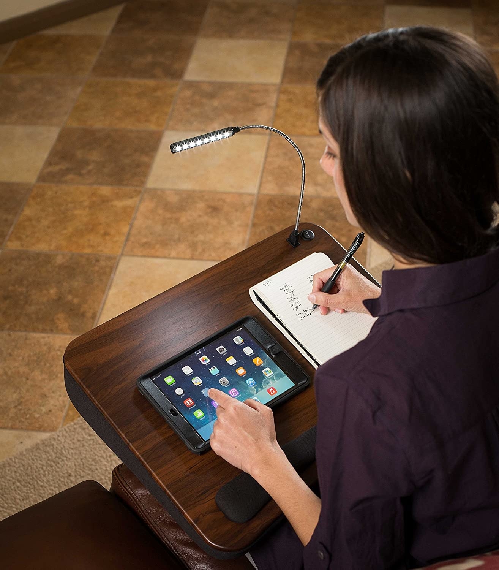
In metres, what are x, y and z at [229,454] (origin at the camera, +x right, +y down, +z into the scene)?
(-0.03, 0.27, 1.03)

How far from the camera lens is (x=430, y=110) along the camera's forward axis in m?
0.76

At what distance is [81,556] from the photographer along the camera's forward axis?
1154 millimetres

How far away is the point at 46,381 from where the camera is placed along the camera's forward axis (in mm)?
2117

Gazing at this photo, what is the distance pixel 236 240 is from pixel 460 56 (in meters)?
1.79

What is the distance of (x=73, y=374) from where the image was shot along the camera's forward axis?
1.18m

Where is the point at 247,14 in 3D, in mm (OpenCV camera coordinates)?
(-10, -1559, 3727)

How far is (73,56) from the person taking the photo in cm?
343

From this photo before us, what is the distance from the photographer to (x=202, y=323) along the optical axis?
1.25 meters

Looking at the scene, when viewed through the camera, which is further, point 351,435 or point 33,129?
point 33,129

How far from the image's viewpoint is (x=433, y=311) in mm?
871

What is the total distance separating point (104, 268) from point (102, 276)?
0.04 meters

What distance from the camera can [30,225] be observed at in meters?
2.62

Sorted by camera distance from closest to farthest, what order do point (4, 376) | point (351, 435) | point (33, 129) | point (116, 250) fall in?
point (351, 435) → point (4, 376) → point (116, 250) → point (33, 129)

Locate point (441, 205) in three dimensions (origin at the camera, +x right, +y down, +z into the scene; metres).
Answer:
(0.24, -0.10, 0.81)

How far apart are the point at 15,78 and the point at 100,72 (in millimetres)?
431

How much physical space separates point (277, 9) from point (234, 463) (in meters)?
3.32

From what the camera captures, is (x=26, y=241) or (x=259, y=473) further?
(x=26, y=241)

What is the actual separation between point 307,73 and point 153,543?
8.67 feet

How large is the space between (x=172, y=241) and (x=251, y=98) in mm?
999

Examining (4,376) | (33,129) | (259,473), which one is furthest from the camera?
(33,129)

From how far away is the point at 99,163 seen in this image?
2.88 meters

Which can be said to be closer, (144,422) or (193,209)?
(144,422)
